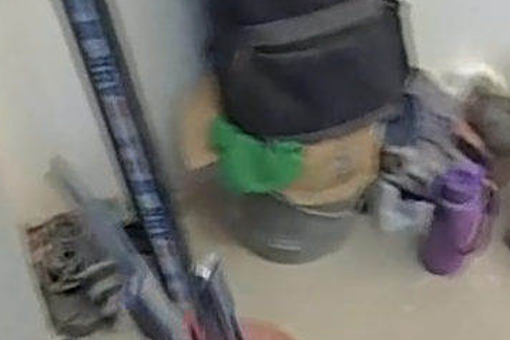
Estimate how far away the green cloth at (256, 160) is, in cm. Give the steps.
Opposite edges: (211, 147), (303, 147)
Real size ≈ 15.6 cm
Size in the image = 303 - 211 = 92 px
Focal length ≈ 850 px
Distance = focal length * real size / size in the image = 850 * 15.6 / 92 = 144.1 cm
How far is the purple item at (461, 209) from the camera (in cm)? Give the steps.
Opposite edges: (470, 158), (440, 276)
Real size ≈ 23.2 cm
Size in the image = sqrt((470 - 440)^2 + (276 - 158)^2) = 122 px
Distance = focal length * real size / size in the image = 850 * 23.2 / 122 = 161.6 cm
